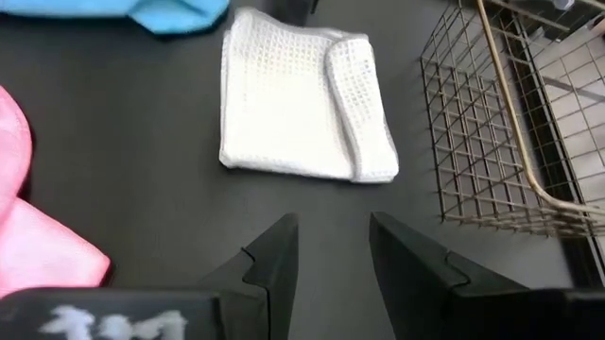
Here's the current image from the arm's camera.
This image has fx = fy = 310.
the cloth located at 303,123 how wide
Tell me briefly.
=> Somewhere near 167 millimetres.
